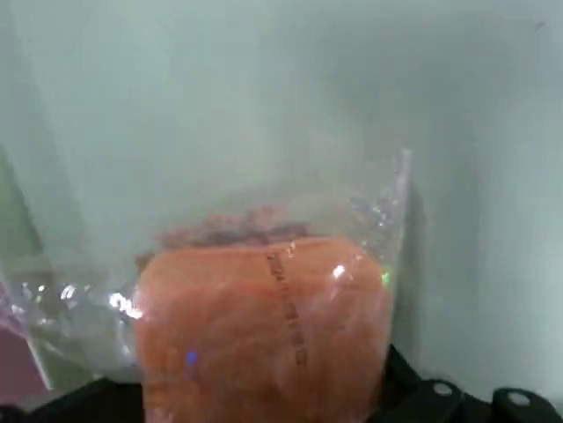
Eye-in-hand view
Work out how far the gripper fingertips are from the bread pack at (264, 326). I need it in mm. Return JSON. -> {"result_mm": 57}
